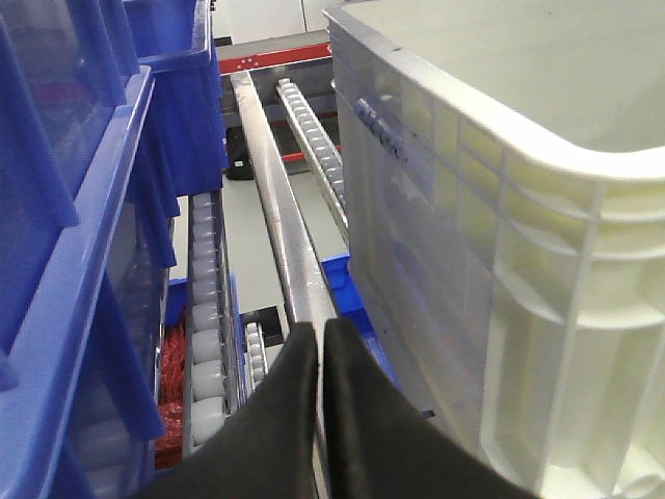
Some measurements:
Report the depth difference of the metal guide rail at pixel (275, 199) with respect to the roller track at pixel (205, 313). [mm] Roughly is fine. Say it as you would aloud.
one hundred twenty-four millimetres
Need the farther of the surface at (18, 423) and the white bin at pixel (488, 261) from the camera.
the white bin at pixel (488, 261)
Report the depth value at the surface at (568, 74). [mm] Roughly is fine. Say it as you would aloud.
four hundred eighteen millimetres
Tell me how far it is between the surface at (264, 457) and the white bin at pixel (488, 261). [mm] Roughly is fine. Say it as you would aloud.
one hundred fifty-one millimetres
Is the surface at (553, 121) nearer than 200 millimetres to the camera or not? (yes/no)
no
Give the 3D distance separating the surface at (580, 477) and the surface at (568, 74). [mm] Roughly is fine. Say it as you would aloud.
three hundred sixteen millimetres
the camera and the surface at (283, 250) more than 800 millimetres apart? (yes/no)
no
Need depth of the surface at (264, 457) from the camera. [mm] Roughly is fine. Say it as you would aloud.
sixty-seven millimetres
